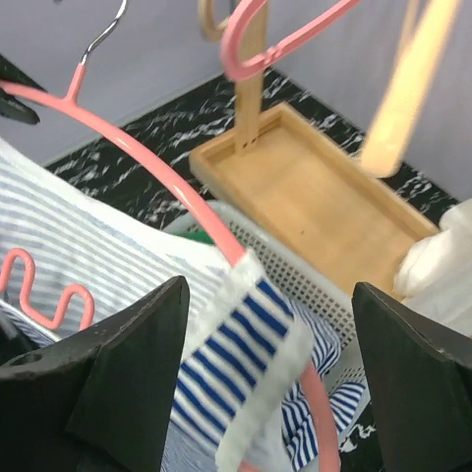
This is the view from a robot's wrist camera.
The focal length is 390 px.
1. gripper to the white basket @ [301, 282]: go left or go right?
Going by the photo, right.
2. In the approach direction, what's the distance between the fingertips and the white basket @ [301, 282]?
The white basket @ [301, 282]: 23.0 cm.
